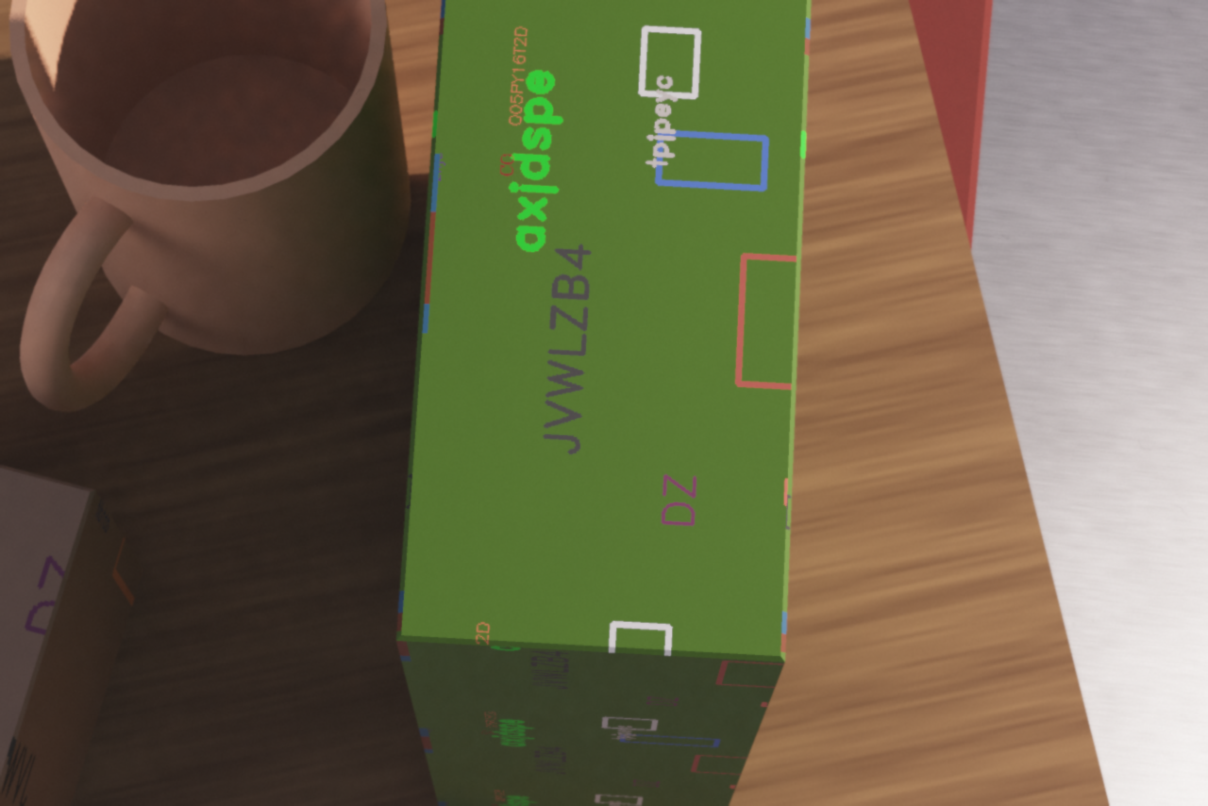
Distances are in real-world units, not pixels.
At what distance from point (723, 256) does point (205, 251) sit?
0.539 feet

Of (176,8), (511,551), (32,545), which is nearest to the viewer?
(511,551)

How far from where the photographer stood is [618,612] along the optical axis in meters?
0.528

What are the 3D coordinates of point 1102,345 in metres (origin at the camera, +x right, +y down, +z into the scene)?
(0.238, -0.027, 1.543)

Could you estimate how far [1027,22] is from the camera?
1.584 metres

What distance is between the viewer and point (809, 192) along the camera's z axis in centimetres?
76.2

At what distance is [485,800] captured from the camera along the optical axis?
71.0cm

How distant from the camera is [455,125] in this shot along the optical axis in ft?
1.802

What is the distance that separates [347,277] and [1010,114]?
892mm

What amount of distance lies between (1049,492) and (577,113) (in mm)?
1002

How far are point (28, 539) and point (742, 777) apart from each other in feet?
0.568

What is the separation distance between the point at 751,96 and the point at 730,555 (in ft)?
0.262

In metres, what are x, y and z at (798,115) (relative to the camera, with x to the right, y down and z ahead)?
(0.033, -0.049, 0.551)

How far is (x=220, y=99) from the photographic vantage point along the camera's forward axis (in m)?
0.761

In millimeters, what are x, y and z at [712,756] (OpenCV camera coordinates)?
(21, 69, 630)

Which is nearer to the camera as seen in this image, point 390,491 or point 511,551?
point 511,551

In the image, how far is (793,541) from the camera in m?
0.740

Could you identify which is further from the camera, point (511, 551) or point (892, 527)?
point (892, 527)

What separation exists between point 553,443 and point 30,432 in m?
0.242

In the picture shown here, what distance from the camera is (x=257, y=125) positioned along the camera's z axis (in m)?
0.759

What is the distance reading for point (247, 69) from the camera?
2.503 feet

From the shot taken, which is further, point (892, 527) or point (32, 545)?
point (892, 527)

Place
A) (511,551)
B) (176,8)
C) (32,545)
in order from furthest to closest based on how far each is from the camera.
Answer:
(176,8)
(32,545)
(511,551)
